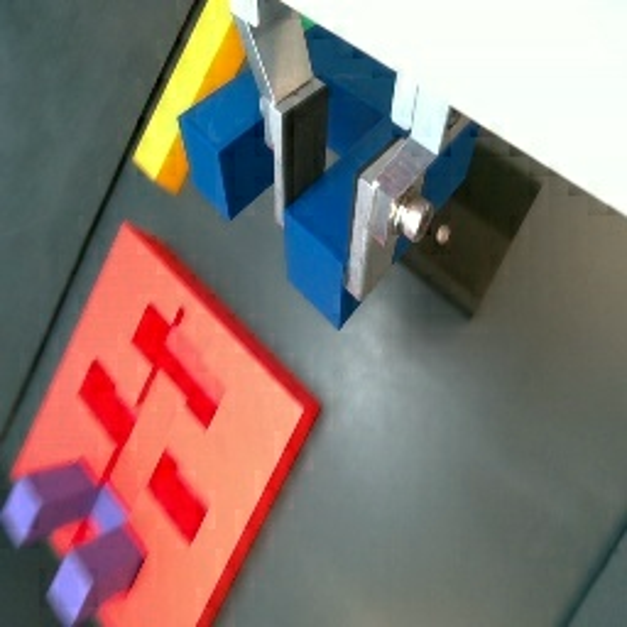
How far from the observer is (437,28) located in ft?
0.224

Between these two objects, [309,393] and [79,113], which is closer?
[309,393]

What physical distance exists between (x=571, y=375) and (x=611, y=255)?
7.5cm

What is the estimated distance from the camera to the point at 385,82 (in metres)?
0.202

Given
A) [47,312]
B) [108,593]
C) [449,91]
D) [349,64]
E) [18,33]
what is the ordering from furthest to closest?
[47,312] → [18,33] → [108,593] → [349,64] → [449,91]

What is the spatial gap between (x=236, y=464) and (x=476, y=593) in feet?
0.672

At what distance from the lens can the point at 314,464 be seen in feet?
1.144

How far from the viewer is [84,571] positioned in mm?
290

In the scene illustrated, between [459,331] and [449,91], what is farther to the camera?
[459,331]

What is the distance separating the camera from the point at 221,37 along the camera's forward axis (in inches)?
14.89

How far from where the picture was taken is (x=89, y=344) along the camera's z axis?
37.6cm

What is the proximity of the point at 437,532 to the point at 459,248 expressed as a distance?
6.94 inches

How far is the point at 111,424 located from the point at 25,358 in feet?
0.577

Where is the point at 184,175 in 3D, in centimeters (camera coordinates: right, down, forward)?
(-13.3, -11.6, 42.1)

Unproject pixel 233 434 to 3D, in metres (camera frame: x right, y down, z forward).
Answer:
(-0.060, 0.074, 0.318)

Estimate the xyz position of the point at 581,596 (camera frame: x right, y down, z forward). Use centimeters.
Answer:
(20.0, 15.3, 27.7)

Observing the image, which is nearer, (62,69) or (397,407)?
(397,407)

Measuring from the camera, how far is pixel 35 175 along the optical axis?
418 millimetres

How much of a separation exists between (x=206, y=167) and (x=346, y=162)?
0.231 feet

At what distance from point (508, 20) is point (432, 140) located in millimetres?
47

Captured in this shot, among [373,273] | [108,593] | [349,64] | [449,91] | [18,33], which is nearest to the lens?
[449,91]

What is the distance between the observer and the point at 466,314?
300 millimetres

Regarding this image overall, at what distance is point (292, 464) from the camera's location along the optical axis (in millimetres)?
355
